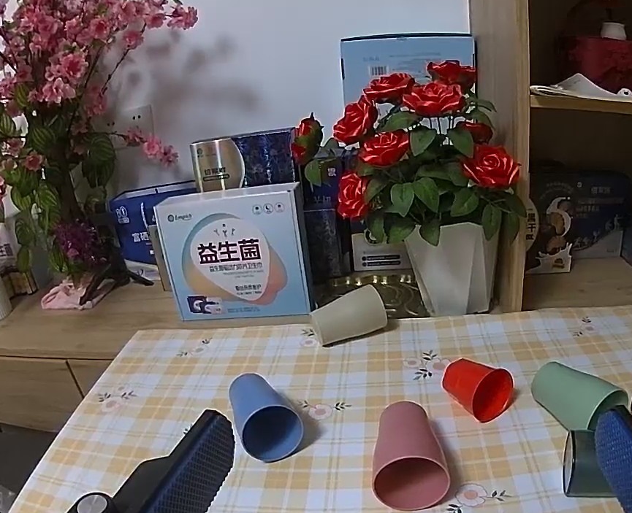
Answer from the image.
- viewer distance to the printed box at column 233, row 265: 31.9 in
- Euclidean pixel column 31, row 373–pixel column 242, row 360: 23.4 in
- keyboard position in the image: Not in view
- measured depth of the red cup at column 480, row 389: 19.1 in
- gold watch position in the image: Gold watch not visible
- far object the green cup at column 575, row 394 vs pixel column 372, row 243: Pixel column 372, row 243
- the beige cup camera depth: 25.9 in
